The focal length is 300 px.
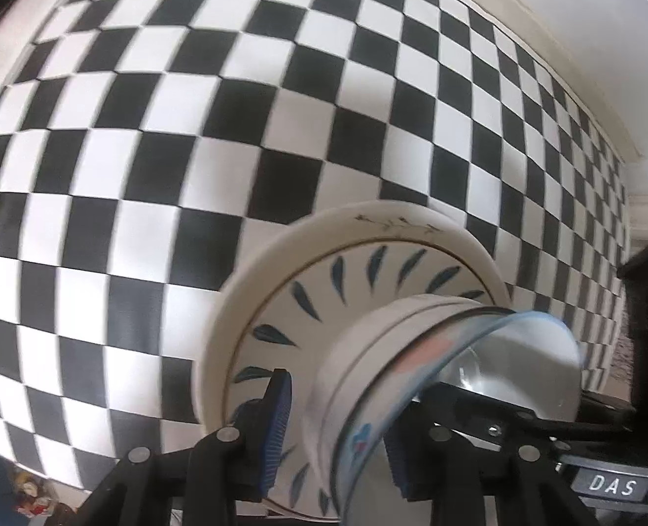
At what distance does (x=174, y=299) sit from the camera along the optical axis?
0.16m

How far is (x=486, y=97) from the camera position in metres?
0.22

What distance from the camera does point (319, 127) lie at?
0.599 feet

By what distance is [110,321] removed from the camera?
0.15m

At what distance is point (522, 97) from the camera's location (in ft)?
0.79

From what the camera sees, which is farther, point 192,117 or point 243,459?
point 192,117

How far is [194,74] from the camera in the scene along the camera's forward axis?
6.16 inches

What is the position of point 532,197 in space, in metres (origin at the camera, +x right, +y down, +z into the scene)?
(0.207, -0.072, 0.246)

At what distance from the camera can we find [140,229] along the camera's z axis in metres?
0.15

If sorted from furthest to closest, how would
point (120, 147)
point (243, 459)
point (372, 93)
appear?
point (372, 93) → point (120, 147) → point (243, 459)

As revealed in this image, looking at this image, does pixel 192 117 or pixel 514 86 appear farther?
pixel 514 86

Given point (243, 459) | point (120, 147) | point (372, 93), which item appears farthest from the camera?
point (372, 93)

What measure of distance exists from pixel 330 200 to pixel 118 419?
0.21 metres

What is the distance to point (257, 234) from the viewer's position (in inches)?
6.93

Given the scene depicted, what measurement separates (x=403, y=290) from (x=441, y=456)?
0.378ft

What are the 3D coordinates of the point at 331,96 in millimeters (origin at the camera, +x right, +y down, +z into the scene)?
(5, -114, 183)

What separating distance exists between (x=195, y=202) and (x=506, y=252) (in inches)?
9.85

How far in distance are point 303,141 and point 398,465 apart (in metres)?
0.18

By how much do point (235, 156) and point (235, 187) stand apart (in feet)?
0.06

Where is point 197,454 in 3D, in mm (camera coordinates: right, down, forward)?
(-34, 49, 62)

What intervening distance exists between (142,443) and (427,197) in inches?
10.76

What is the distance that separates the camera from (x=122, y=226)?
151 mm

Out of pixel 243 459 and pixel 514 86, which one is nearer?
pixel 243 459
